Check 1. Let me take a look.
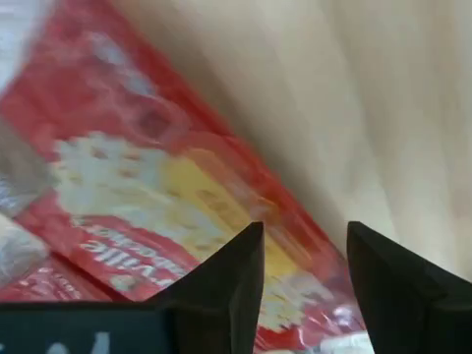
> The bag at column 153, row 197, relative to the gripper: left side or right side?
left
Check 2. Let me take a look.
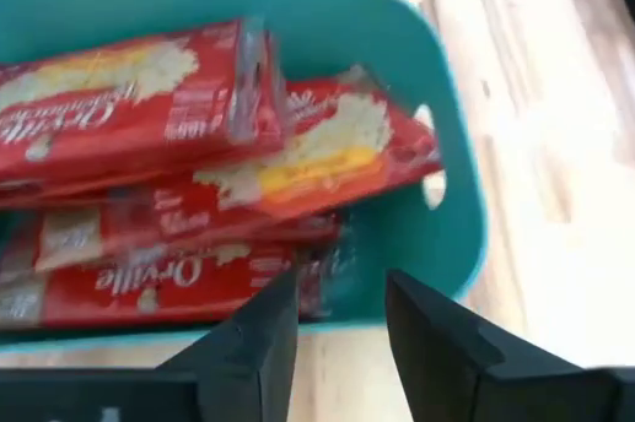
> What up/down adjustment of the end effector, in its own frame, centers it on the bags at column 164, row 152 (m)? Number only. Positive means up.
0.020
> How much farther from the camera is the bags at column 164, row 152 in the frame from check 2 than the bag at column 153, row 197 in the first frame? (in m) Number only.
0.049
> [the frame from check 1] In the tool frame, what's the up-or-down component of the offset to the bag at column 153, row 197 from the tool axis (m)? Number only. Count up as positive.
0.004
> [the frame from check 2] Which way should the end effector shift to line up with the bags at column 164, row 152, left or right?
left
